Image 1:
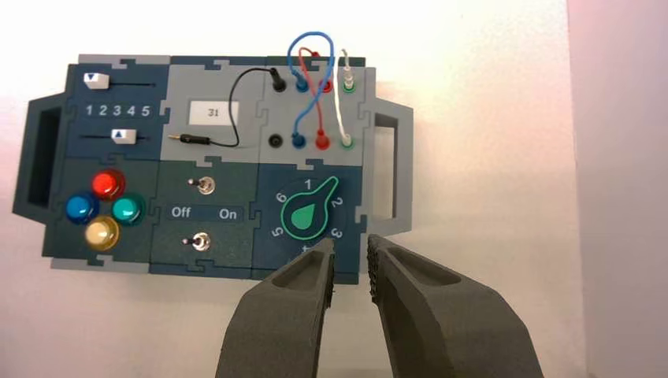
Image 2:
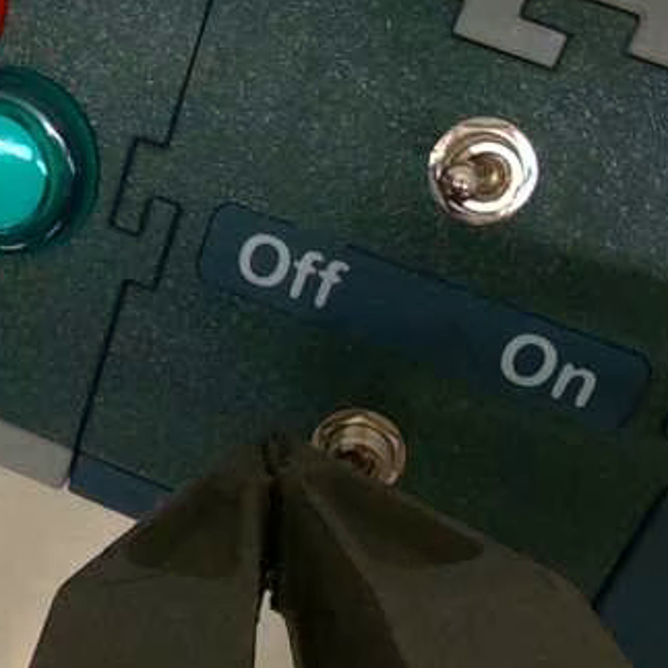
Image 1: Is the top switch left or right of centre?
left
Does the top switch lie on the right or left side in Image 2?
right
